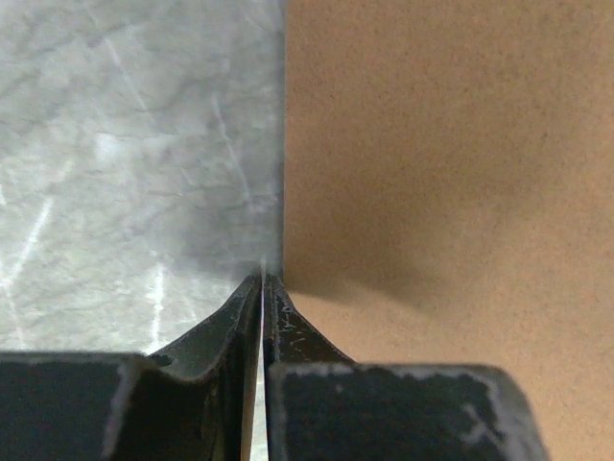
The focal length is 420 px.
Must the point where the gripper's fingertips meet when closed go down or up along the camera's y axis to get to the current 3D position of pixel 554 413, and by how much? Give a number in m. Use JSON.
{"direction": "down", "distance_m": 0.062}

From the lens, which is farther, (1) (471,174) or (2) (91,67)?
(1) (471,174)

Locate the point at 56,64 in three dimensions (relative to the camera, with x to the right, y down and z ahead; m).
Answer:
(-0.065, -0.043, 0.102)

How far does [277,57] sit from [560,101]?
0.262 feet

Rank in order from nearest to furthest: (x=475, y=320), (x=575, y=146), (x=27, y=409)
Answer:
(x=27, y=409), (x=575, y=146), (x=475, y=320)

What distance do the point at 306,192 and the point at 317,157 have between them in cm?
1.2

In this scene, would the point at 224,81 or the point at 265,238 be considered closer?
the point at 224,81

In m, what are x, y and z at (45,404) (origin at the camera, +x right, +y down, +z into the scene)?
(-0.020, 0.013, 0.030)

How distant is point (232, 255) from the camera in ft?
0.467

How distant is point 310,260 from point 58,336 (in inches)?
4.09

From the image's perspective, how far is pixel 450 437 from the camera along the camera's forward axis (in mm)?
31

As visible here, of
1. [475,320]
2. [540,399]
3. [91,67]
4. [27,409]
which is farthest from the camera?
[540,399]

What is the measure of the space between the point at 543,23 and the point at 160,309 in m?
0.149

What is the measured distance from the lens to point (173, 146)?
0.118 m

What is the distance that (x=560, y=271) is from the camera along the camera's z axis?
0.491 feet

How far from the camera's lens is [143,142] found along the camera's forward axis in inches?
4.57

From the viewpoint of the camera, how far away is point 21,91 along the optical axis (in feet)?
0.341

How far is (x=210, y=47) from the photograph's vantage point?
0.104 metres

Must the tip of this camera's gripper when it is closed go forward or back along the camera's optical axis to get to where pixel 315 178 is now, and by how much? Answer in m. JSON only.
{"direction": "back", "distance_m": 0.020}

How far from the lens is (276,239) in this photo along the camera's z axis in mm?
141

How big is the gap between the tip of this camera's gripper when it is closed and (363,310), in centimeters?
4.0

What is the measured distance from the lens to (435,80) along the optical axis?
115mm

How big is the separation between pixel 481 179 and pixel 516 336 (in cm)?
7.2

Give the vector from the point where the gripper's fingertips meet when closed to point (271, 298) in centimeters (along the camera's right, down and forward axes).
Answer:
(0.6, 0.1, -3.1)

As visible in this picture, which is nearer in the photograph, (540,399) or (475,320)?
(475,320)

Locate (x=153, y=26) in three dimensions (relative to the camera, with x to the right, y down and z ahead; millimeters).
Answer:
(-38, -50, 100)

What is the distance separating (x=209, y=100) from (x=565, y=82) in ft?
0.320
